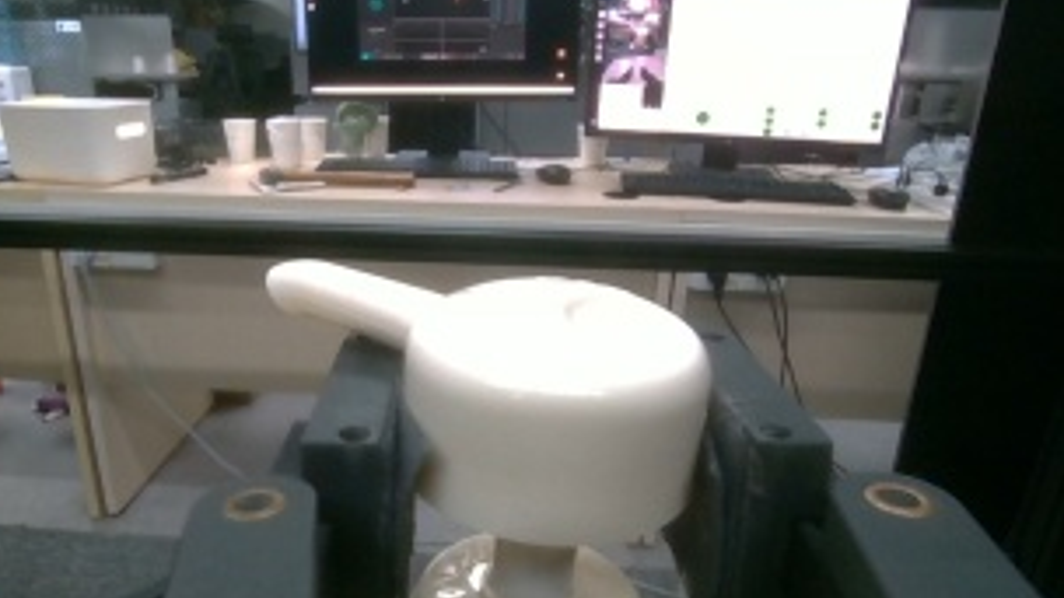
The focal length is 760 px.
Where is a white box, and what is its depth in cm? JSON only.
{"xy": [82, 141], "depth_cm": 141.7}
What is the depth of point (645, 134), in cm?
166.6
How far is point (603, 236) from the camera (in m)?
0.926
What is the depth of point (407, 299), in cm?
10.0
